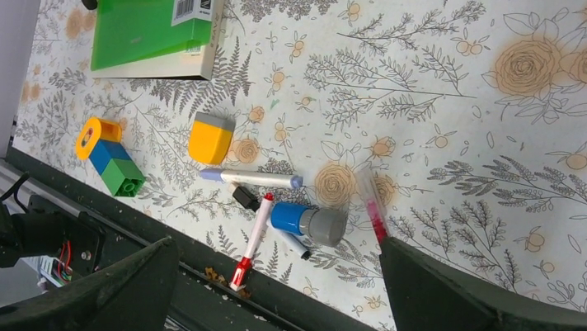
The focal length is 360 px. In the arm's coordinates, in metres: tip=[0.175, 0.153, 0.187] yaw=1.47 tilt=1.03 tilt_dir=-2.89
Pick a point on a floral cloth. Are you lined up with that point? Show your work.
Floral cloth: pixel (453, 94)
Where the gripper would land if it went straight down: (387, 233)
Gap right in the picture: about 0.056 m
Gap up in the picture: about 0.112 m
Picture right, in the arm's axes = (cos(yaw), sin(yaw)) = (cos(1.47), sin(1.47)) = (0.101, 0.995)
Picture up, in the arm's axes = (-sin(yaw), cos(yaw)) = (-0.995, 0.101)
Move = gap right * picture right + gap up * picture up = 0.056 * (0.101, 0.995) + 0.112 * (-0.995, 0.101) = (-0.106, 0.067) m
New position = tip + move = (0.175, 0.153) + (-0.106, 0.067) = (0.069, 0.220) m
Length of the move = sqrt((-0.106)^2 + 0.067^2) = 0.125 m
Lined up (within 0.02 m)? 0.125 >= 0.02, so no
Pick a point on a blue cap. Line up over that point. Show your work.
Blue cap: pixel (210, 173)
Where the gripper would land if it went straight down: (387, 233)
Gap right in the picture: about -0.186 m
Gap up in the picture: about 0.065 m
Picture right, in the arm's axes = (cos(yaw), sin(yaw)) = (cos(1.47), sin(1.47)) = (0.101, 0.995)
Picture up, in the arm's axes = (-sin(yaw), cos(yaw)) = (-0.995, 0.101)
Move = gap right * picture right + gap up * picture up = -0.186 * (0.101, 0.995) + 0.065 * (-0.995, 0.101) = (-0.083, -0.179) m
New position = tip + move = (0.175, 0.153) + (-0.083, -0.179) = (0.092, -0.026) m
Length of the move = sqrt((-0.083)^2 + (-0.179)^2) = 0.197 m
Lined up already (within 0.02 m)? 0.197 >= 0.02, so no
